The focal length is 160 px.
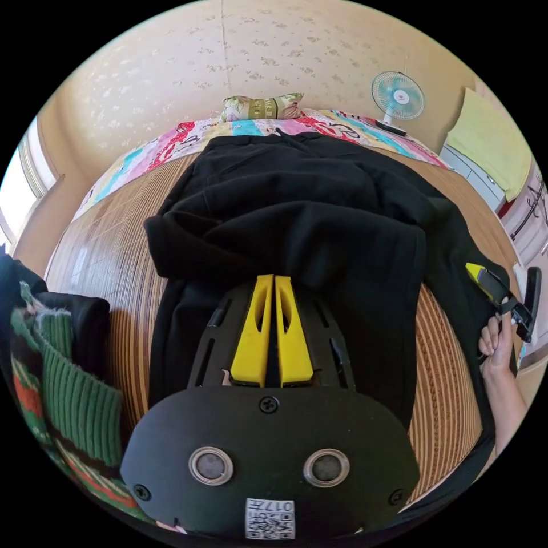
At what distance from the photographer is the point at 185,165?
0.42m

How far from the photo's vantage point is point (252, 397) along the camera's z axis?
1.90 inches

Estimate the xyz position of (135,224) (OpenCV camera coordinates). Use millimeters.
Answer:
(-358, -141, 301)

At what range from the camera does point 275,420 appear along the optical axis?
42mm

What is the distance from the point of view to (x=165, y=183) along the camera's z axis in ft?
1.25

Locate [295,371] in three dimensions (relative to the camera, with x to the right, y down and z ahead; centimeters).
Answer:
(0.9, 4.0, 6.4)

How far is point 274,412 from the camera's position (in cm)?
4.4

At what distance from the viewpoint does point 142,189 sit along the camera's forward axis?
14.97 inches

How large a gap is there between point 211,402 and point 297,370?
0.04 meters

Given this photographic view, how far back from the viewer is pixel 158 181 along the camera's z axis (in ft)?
1.27

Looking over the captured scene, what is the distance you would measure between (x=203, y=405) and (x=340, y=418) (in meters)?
0.05

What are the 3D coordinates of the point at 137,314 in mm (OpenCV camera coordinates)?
(-232, 59, 206)

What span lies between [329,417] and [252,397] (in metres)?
0.03

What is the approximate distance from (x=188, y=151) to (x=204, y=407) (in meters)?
0.82

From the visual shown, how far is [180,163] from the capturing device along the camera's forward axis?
1.440 ft

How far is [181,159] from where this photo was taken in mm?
458
